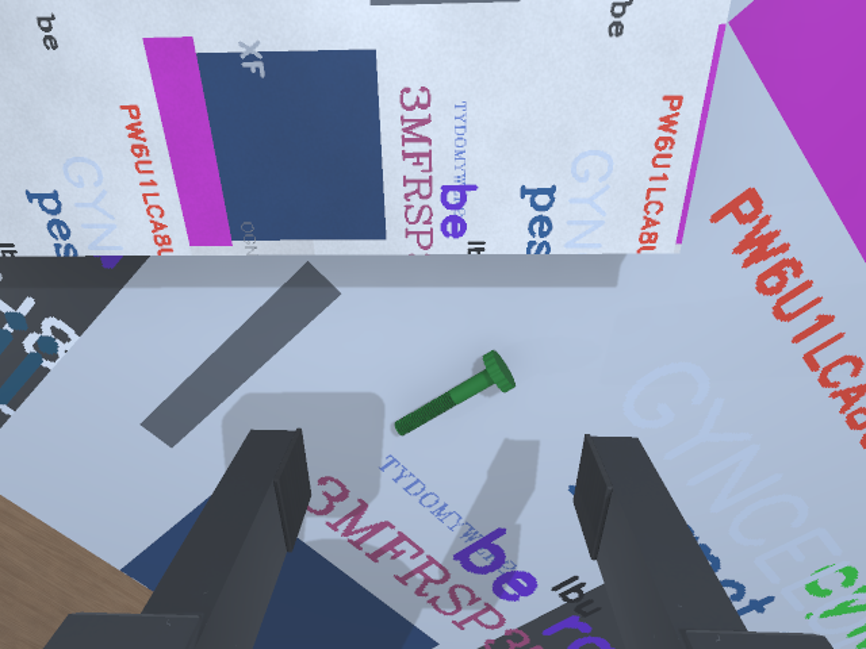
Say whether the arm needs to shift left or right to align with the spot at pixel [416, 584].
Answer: left
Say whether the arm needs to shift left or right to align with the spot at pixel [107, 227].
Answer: left
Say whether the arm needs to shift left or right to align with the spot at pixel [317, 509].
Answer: left
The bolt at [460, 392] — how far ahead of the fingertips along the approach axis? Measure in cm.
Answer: approx. 3.4 centimeters
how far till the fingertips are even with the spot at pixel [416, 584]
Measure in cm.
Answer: approx. 4.0 centimeters
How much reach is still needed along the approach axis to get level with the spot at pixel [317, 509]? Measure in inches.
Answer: approx. 1.7 inches
